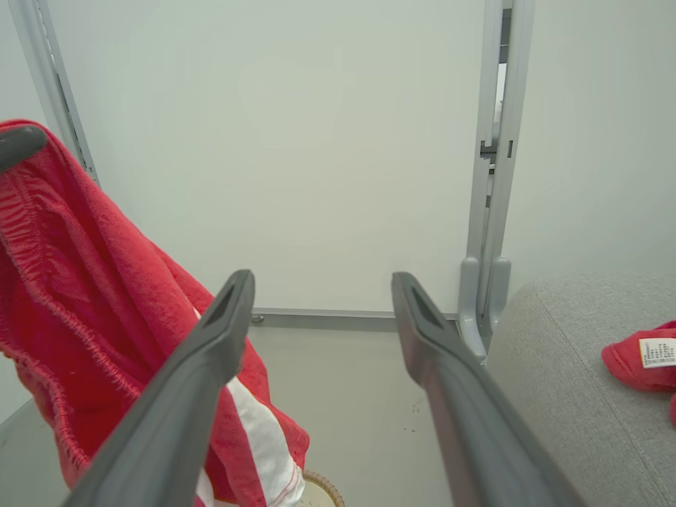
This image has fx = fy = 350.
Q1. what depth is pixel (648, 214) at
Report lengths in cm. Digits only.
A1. 74.1

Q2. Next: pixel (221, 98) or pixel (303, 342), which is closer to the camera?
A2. pixel (221, 98)

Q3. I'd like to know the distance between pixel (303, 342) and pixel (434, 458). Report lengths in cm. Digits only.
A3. 43.6

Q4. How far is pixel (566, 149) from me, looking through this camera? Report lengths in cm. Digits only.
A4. 71.9

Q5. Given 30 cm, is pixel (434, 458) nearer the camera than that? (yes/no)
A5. No

